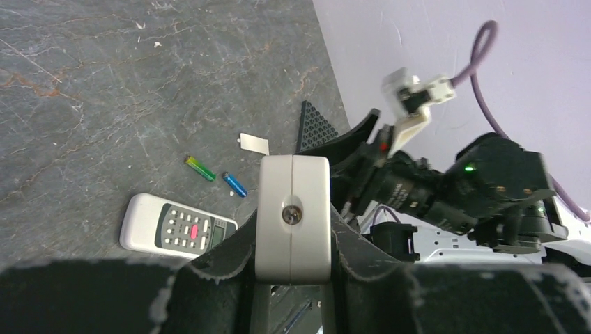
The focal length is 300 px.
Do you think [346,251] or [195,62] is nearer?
[346,251]

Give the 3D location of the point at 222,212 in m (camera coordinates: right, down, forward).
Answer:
(-0.099, 0.058, 0.384)

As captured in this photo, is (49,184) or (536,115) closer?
(49,184)

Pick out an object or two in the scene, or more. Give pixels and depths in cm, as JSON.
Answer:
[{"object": "blue battery", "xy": [234, 184], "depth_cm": 40.3}, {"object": "longer white remote", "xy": [293, 209], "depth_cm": 7.7}, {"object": "white battery cover", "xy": [254, 144], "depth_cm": 46.0}, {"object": "green battery", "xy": [200, 169], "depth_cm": 36.0}, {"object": "remote control", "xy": [178, 225], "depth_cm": 31.0}]

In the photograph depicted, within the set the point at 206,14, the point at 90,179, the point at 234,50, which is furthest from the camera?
the point at 234,50

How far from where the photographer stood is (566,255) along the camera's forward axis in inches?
16.54

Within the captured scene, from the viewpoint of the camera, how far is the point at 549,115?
0.627m

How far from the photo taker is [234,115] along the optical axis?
1.437 feet

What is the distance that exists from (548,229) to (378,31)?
2.016ft

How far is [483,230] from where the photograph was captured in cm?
31.3

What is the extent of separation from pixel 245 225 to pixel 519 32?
760 millimetres

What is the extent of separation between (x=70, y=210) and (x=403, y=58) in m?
0.733

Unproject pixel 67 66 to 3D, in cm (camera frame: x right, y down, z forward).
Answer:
(-21.2, -9.2, 27.0)

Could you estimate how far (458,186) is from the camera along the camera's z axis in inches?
10.46

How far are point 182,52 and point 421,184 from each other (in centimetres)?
32.7

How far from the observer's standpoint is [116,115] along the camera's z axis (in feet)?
0.974

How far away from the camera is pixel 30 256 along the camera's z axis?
224mm

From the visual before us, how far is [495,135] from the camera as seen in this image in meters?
0.257
